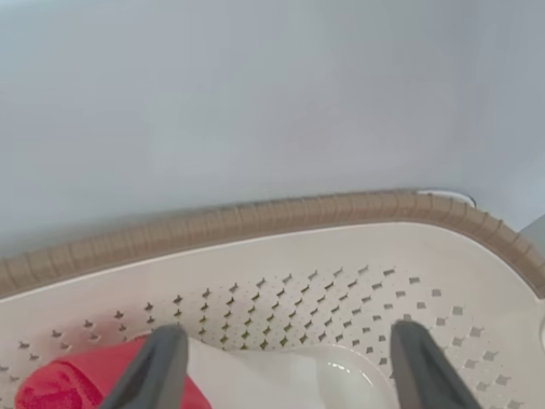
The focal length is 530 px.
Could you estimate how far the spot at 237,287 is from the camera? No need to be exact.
23 cm
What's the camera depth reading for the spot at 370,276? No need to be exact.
24 cm
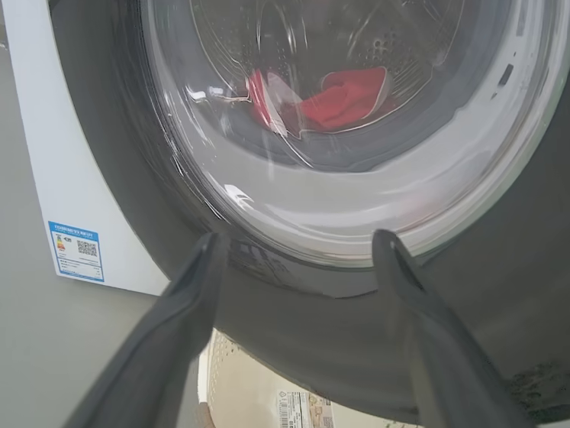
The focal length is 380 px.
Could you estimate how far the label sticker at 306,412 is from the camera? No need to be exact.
52 cm
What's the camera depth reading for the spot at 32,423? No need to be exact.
45 cm
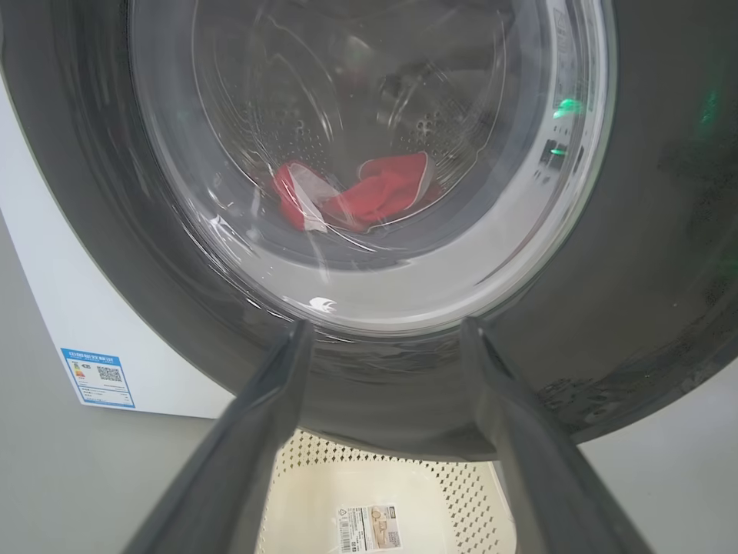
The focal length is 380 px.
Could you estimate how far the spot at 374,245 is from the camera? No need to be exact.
40 cm
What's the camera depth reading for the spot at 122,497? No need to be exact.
45 cm
